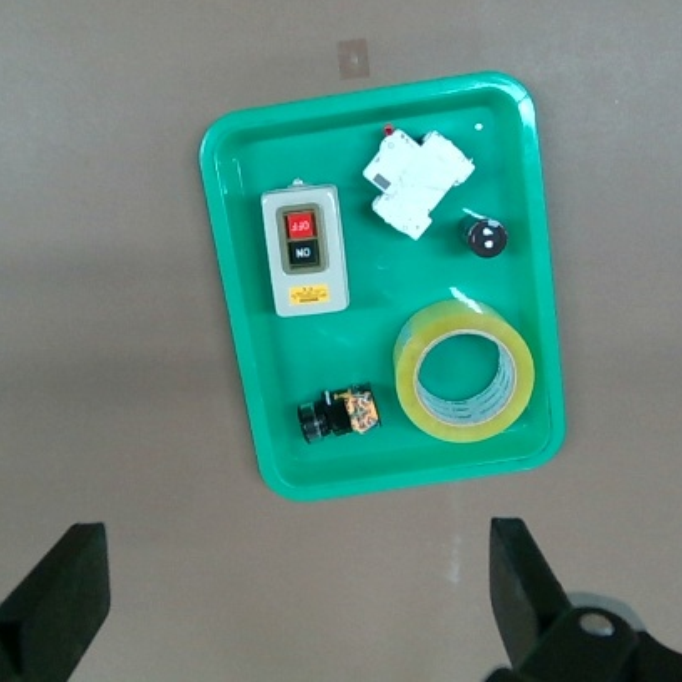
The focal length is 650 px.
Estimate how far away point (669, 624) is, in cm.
61.5
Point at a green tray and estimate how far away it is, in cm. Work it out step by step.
Position in the image: (321, 139)
Edge pixels: (360, 93), (420, 484)
Span in pixels = sqrt((420 - 360)^2 + (484 - 93)^2) = 396 px
True span: about 32.9 cm
Distance from the camera = focal length * true span / span in pixels = 650 * 32.9 / 396 = 54.0 cm
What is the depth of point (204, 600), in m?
0.613
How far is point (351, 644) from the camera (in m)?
0.622
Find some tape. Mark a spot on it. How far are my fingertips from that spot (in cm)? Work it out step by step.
Where the fingertips would meet: pixel (302, 533), depth: about 16.4 cm
Tape: pixel (477, 418), depth: about 52.8 cm
Forward = object depth - fingertip depth = 52.8 - 16.4 = 36.4 cm
Right of the fingertips: about 12.0 cm
Down from the fingertips: about 4.4 cm
Distance = sqrt(forward^2 + right^2 + down^2) = sqrt(36.4^2 + 12.0^2 + 4.4^2) = 38.6 cm
